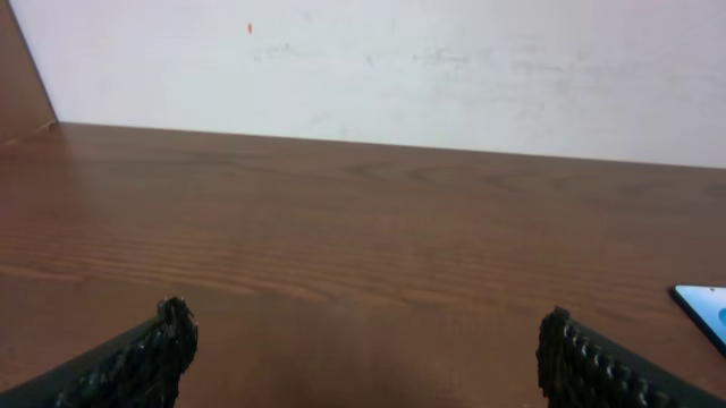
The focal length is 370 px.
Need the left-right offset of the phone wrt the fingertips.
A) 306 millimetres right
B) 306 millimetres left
A) 306 millimetres right
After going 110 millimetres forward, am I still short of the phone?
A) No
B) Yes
B) Yes
